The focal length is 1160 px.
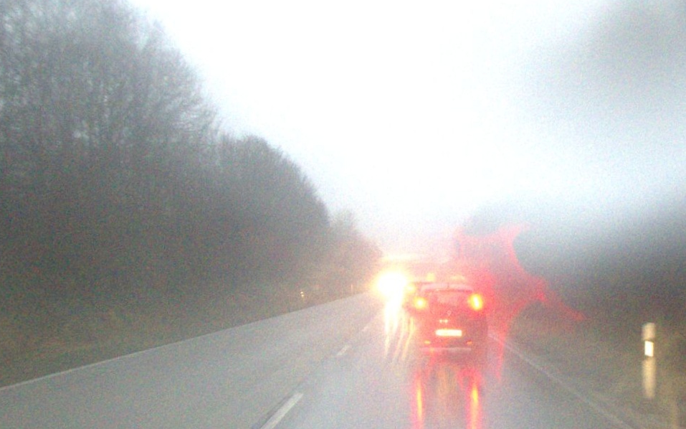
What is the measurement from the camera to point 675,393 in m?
14.9

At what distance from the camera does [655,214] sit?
35885mm

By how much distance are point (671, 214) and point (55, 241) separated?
60.8ft

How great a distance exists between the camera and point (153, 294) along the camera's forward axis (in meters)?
42.6

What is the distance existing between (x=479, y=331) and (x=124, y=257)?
19.6 meters

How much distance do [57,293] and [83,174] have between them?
4.08m

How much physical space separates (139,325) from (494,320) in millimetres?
15573

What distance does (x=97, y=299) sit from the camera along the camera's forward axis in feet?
113

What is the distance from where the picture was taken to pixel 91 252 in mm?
34016

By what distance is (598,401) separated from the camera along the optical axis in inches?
585

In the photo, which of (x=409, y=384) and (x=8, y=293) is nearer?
(x=409, y=384)

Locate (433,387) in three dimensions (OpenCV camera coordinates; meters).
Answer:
(1.78, 3.27, 22.69)

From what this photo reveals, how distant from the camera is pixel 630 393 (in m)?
15.3

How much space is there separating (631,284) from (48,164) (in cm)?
2311

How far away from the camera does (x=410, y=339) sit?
22.7 metres

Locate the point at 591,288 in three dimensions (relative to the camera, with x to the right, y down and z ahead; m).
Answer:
(3.35, 0.94, 15.35)

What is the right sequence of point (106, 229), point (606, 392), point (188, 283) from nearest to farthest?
point (606, 392), point (106, 229), point (188, 283)

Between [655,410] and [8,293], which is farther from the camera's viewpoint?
[8,293]

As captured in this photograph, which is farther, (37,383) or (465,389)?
(465,389)

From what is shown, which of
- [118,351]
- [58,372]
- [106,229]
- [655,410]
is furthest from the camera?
[106,229]

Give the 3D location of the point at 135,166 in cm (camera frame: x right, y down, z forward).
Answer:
(-758, -167, 4331)

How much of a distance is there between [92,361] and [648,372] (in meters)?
10.2

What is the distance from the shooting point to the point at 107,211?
37.1 m
